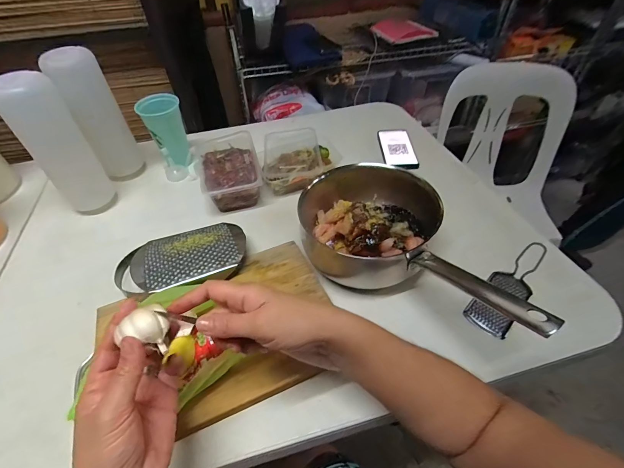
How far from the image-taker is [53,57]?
500 mm

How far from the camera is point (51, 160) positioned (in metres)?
0.511

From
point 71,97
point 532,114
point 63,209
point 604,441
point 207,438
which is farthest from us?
point 532,114

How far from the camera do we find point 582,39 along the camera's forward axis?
1.223 m

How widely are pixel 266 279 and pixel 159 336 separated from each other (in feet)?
0.744

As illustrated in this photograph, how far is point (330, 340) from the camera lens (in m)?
0.269

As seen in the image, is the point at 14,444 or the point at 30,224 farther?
the point at 30,224

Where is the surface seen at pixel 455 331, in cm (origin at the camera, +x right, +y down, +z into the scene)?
(19.5, 13.4, 42.3)

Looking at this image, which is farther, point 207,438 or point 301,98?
point 301,98

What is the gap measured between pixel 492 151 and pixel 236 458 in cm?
119.9

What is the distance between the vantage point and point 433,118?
49.12 inches

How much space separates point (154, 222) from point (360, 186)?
1.333 ft

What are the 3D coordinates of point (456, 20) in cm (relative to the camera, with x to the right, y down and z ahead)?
(51.9, -77.2, 114.1)

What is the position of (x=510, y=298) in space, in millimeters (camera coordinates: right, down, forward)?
(202, 66, 320)

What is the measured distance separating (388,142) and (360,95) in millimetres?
417

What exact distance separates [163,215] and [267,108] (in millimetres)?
585

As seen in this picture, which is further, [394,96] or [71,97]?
[394,96]

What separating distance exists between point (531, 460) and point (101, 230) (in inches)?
26.90

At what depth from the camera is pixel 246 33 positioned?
2.819 ft

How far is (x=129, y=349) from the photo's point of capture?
0.749 feet

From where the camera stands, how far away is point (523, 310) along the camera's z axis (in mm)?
304

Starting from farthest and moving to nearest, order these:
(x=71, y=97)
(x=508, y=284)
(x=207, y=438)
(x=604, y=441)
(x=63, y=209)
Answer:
(x=604, y=441)
(x=63, y=209)
(x=71, y=97)
(x=508, y=284)
(x=207, y=438)

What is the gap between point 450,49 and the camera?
1038 mm
